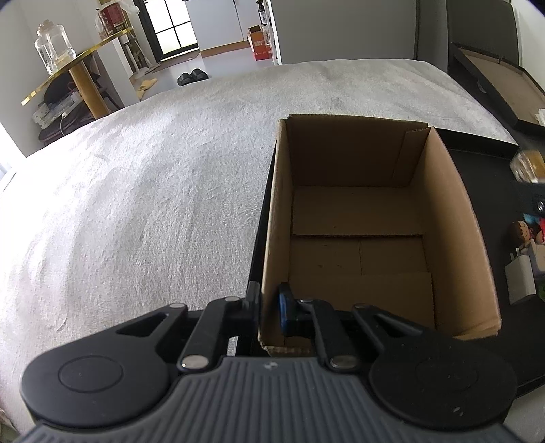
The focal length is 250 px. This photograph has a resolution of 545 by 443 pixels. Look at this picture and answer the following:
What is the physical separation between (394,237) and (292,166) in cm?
11.3

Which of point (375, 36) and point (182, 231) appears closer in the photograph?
point (182, 231)

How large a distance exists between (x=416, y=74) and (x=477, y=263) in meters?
0.48

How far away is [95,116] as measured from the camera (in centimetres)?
74.4

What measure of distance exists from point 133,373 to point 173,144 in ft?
1.28

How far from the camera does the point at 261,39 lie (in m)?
1.46

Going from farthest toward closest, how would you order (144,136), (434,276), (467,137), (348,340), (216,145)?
(144,136) → (216,145) → (467,137) → (434,276) → (348,340)

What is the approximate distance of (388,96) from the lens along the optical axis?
0.37m

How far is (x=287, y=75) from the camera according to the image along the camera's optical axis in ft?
1.53

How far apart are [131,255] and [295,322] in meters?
0.23

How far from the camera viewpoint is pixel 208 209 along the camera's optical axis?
27.2 cm

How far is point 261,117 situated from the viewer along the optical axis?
38.0cm

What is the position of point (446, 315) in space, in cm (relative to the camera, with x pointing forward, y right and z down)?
(14.7, 13.3, 6.7)

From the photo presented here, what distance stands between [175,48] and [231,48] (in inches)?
31.93

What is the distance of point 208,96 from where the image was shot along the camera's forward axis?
472mm

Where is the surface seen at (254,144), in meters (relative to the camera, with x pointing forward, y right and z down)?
(0.335, -0.020, -0.113)

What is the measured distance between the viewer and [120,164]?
38.0cm

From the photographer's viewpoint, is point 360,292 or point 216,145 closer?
point 360,292

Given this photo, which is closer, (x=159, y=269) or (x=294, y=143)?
(x=294, y=143)

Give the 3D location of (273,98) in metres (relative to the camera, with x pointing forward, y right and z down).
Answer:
(0.416, 0.008, -0.232)

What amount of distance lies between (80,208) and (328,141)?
383 mm

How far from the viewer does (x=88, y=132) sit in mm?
530

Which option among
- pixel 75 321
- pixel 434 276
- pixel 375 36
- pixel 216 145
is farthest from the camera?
pixel 375 36
